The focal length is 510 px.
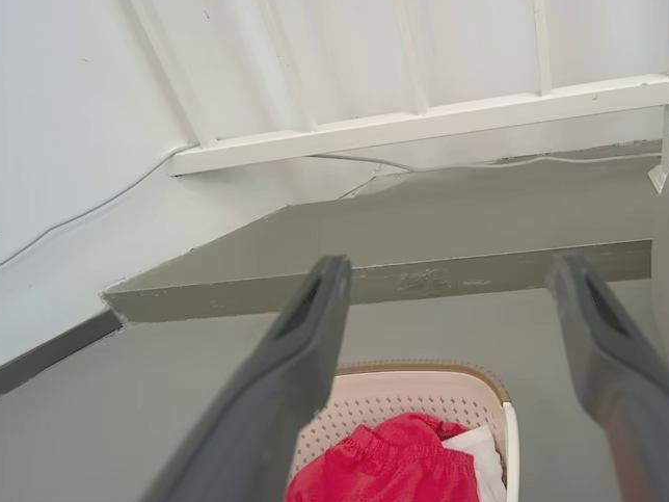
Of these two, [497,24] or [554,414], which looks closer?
[554,414]

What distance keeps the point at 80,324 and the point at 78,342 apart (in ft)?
0.112

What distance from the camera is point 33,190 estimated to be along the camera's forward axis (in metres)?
0.899

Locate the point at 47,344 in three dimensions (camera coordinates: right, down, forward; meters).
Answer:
(-0.495, 0.163, 1.003)

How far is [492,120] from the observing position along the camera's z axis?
2.478 feet

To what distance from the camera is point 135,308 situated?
3.345 feet

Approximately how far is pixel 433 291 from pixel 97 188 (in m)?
0.593

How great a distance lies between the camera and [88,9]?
833 mm

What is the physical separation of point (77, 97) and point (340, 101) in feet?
1.483

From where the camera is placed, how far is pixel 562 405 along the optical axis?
579 mm

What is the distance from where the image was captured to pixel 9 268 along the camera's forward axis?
0.929m

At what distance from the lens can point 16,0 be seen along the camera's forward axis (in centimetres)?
79.1

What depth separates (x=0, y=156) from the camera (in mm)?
861

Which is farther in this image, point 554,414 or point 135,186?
point 135,186

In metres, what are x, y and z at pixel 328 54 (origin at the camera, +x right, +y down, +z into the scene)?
(-0.008, -0.391, 1.018)

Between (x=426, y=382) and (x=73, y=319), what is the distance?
0.731m

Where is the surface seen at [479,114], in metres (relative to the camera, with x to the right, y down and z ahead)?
(0.225, -0.211, 0.757)

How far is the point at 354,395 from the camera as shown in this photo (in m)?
0.576

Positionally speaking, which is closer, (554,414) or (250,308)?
(554,414)

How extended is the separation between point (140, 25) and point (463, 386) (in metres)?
0.740

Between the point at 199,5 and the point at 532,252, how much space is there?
686 millimetres
